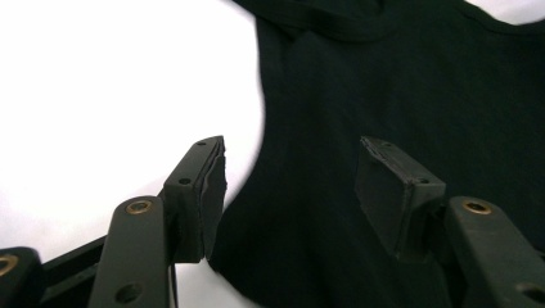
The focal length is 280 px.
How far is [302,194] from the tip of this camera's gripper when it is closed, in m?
0.048

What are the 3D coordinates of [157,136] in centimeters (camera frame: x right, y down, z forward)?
(-6.4, -1.0, 15.4)

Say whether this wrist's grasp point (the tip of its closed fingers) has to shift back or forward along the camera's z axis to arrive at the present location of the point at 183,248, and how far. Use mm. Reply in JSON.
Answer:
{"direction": "back", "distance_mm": 36}

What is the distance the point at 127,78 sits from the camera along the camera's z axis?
16.8 cm

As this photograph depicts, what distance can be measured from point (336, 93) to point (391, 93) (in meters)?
0.043

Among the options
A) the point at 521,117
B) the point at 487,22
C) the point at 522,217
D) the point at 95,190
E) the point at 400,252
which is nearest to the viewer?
the point at 400,252

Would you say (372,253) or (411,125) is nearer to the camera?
(372,253)

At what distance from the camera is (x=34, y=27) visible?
17.2 cm

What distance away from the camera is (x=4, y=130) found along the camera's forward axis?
14.1 cm

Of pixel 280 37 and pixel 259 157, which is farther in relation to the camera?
pixel 280 37

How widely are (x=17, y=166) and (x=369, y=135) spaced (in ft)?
0.633

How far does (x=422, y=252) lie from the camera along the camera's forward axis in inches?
2.97

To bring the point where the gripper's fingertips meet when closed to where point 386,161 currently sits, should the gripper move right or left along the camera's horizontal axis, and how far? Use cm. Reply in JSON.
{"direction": "right", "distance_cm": 2.5}

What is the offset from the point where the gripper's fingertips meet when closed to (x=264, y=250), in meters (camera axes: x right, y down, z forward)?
(-0.014, 0.046, 0.026)

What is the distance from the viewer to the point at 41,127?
0.476 feet

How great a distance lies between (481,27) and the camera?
25.4 centimetres

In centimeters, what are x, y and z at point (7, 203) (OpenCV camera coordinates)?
(-12.1, 2.3, 12.7)

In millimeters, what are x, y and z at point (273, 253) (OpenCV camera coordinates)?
(0, 49, 138)

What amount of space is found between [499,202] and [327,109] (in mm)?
125

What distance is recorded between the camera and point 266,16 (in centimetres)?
21.0

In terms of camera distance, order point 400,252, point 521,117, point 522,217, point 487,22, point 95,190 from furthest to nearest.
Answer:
point 487,22
point 521,117
point 522,217
point 95,190
point 400,252

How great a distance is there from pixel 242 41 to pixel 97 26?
0.312 ft

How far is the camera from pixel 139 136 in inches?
6.00

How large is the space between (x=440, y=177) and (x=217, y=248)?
0.144 meters

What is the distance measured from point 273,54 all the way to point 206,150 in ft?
0.412

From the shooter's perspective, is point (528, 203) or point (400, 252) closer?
point (400, 252)

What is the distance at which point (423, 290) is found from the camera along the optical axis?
142mm
